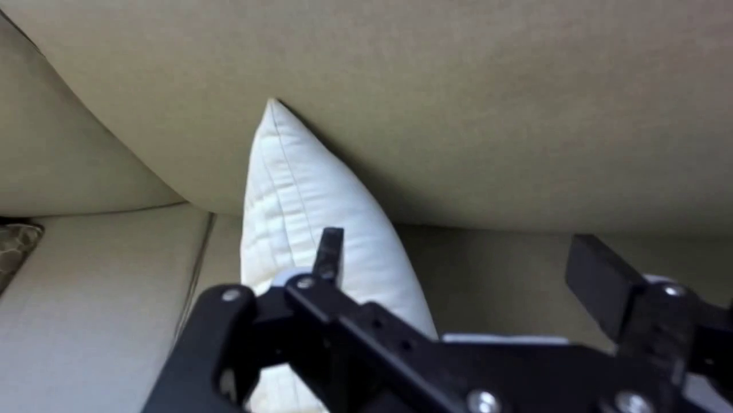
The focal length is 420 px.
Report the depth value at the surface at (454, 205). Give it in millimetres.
About 437 mm.

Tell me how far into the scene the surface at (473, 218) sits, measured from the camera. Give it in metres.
0.447 m, roughly.

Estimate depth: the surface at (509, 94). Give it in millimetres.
307 mm or so.

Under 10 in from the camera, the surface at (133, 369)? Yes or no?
no

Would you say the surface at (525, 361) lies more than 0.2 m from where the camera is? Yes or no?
no

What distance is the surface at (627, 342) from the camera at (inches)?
The depth is 3.4 in.

